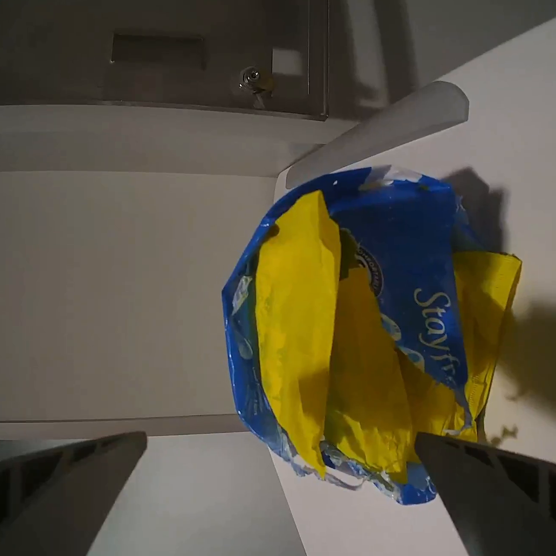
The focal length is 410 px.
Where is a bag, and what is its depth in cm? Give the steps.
Pixel: (400, 233)
Endpoints: (319, 477), (399, 177)
Span in pixels = sqrt((399 - 319)**2 + (477 - 177)**2) = 310 px
True span ~ 12.8 cm
Distance = focal length * true span / span in pixels = 410 * 12.8 / 310 = 16.9 cm
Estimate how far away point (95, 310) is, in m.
0.70
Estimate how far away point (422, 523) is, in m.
0.24
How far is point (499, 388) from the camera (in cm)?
18.2
